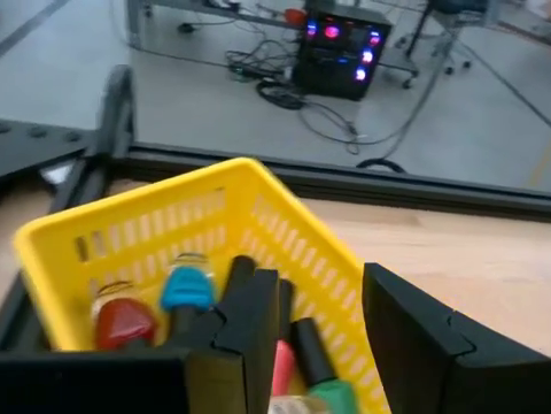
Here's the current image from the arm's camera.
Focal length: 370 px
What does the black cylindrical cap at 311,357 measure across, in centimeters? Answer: I'd estimate 1.4 centimeters.
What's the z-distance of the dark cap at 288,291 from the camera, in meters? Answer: It's roughly 0.184 meters from the lens.
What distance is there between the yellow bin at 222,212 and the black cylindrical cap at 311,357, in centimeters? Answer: Looks like 8.7 centimeters.
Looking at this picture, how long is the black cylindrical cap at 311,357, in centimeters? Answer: It's about 2.9 centimeters long.
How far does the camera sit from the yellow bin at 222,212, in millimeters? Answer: Looks like 202 millimeters.
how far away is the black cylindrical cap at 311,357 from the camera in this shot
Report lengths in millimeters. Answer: Approximately 168 millimeters.
